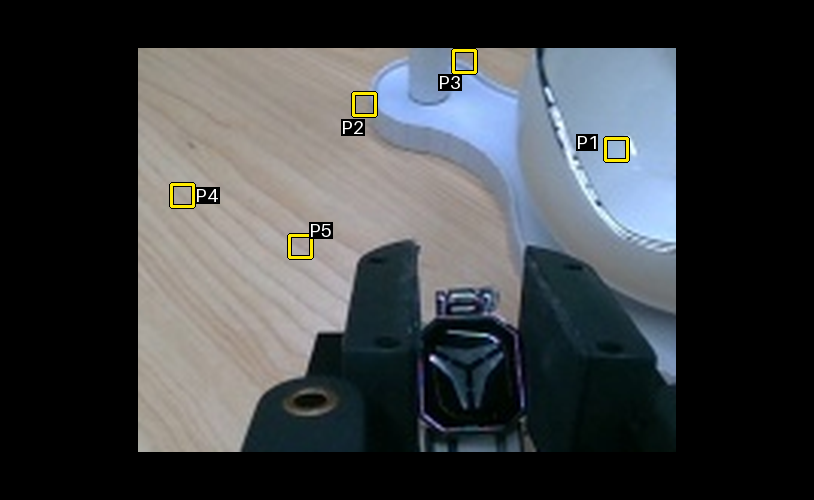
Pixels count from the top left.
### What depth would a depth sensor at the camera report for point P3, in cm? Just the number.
34.1

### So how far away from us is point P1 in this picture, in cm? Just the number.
25.8

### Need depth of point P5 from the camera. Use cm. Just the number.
28.3

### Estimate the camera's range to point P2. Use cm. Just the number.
34.5

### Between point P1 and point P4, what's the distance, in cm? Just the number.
19.1

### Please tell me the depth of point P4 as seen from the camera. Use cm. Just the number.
30.5

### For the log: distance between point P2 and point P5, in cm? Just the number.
9.9

